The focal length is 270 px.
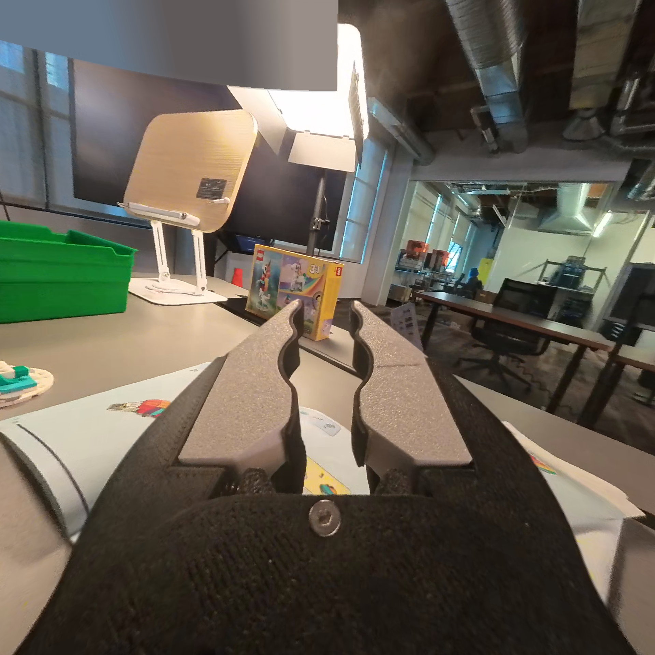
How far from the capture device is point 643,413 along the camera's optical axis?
272.1 cm

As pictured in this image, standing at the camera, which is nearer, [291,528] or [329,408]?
[291,528]

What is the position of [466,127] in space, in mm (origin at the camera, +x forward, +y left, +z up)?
(4395, -2223, 3200)

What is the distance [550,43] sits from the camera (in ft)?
9.025

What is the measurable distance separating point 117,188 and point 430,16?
3.365 metres

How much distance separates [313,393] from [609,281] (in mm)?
6302

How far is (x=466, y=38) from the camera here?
89.19 inches

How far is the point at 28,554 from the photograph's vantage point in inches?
5.04

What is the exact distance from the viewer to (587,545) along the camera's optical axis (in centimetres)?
18.9

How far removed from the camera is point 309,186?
202.4 cm

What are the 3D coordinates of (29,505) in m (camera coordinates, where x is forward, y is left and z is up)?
(0.148, 0.160, -0.095)

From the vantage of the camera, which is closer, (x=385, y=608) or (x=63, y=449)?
(x=385, y=608)

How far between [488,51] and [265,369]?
3.537 metres

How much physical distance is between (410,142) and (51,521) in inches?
209.18

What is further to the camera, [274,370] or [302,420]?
[302,420]

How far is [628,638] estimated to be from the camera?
14.2cm

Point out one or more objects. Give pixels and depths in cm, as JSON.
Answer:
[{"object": "booklet", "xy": [106, 411], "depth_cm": 21.2}, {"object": "green bin", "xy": [60, 276], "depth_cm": 35.5}, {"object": "wooden book stand", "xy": [188, 177], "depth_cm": 55.4}, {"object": "lego box", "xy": [294, 291], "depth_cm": 50.8}]

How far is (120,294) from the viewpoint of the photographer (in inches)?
16.84
